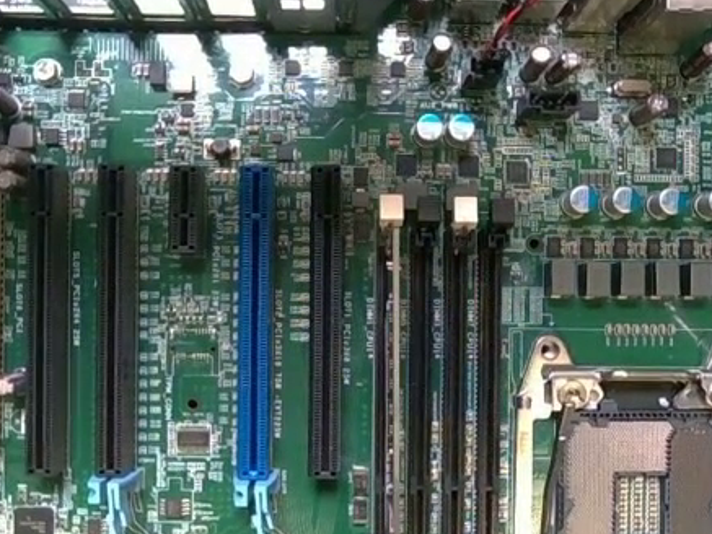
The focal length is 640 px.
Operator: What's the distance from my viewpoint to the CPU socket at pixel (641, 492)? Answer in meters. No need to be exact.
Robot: 0.19
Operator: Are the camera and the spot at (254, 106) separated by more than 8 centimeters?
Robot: Yes
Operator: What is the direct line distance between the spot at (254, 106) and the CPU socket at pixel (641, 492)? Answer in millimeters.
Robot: 165
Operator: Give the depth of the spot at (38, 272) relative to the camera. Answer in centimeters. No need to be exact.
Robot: 18
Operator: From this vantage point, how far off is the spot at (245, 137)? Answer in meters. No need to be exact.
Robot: 0.20
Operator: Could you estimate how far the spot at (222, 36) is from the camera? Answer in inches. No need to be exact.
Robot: 8
